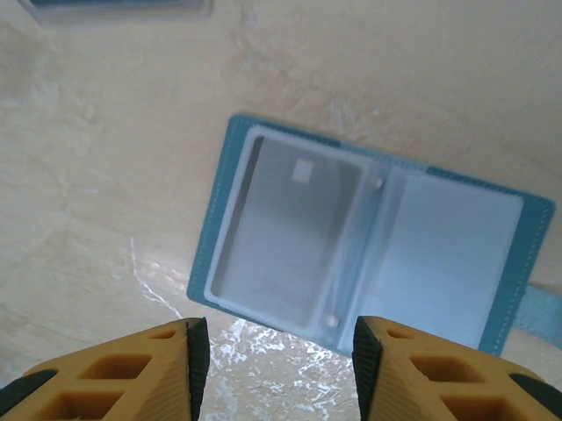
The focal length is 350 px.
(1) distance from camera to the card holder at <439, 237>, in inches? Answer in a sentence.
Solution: Relative to the camera, the card holder at <439, 237> sits at a depth of 6.4 in.
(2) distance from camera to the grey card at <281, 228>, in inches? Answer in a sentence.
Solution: Relative to the camera, the grey card at <281, 228> sits at a depth of 6.9 in.
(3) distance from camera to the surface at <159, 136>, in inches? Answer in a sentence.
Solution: Relative to the camera, the surface at <159, 136> sits at a depth of 7.6 in.
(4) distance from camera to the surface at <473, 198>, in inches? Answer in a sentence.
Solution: Relative to the camera, the surface at <473, 198> sits at a depth of 6.3 in.
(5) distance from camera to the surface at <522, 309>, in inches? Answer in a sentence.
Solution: Relative to the camera, the surface at <522, 309> sits at a depth of 6.4 in.
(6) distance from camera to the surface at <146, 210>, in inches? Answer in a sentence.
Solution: Relative to the camera, the surface at <146, 210> sits at a depth of 7.7 in.
